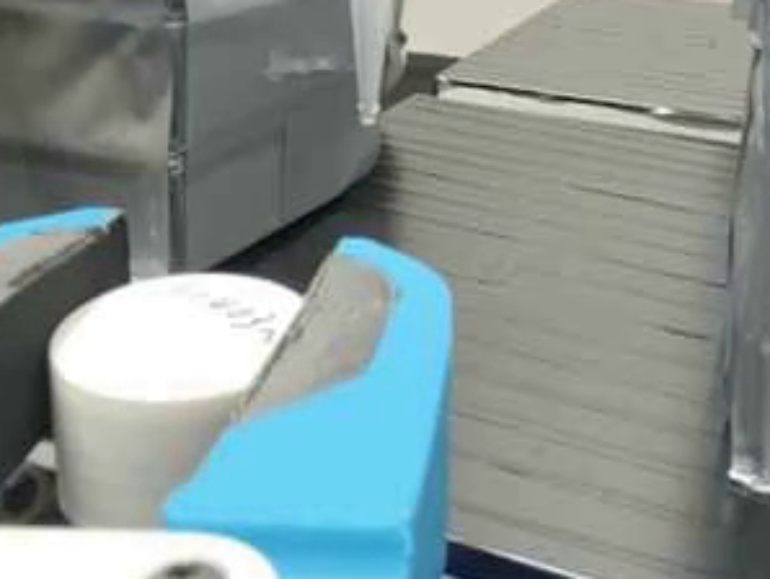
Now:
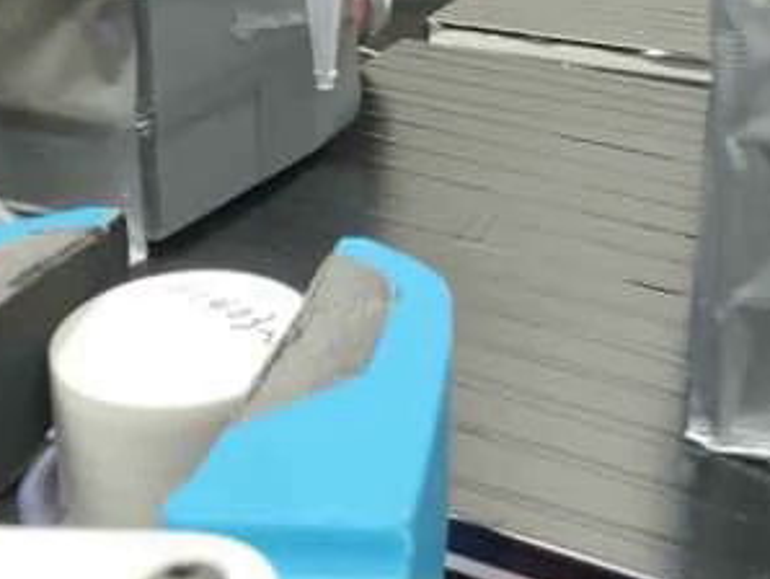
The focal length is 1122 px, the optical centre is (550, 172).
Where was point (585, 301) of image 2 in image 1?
[614, 344]
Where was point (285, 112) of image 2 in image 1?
[307, 156]
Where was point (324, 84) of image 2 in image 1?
[366, 118]
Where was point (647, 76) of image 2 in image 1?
[659, 133]
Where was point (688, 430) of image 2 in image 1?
[730, 469]
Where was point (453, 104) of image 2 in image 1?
[468, 156]
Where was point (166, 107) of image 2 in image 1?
[197, 146]
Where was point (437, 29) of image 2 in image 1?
[447, 86]
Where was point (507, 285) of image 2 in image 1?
[535, 328]
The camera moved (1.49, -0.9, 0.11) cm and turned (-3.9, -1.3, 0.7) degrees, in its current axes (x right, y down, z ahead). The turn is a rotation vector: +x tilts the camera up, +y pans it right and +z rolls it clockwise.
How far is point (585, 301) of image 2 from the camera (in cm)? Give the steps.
In image 1: (614, 344)
Lens distortion: small
Without the rotation = (614, 344) rotated by (3.9, 1.3, -0.7) degrees = (641, 266)
Shift in x = 641 − 585 = 56 px
Pixels from centre = 641 − 550 = 91 px
Depth = (focal length × move right − pixels from centre × move ahead) / shift = (1122 × 1.49 − 91 × 0.11) / 56 = (1671.78 − 10.01) / 56 = 1661.77 / 56 = 29.7 cm
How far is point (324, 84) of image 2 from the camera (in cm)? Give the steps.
In image 1: (366, 118)
Lens distortion: small
Without the rotation = (366, 118) rotated by (3.9, 1.3, -0.7) degrees = (390, 44)
Shift in x = 390 − 324 = 66 px
Pixels from centre = 390 − 550 = -160 px
Depth = (focal length × move right − pixels from centre × move ahead) / shift = (1122 × 1.49 − (-160) × 0.11) / 66 = (1671.78 − (-17.6)) / 66 = 1689.38 / 66 = 25.6 cm
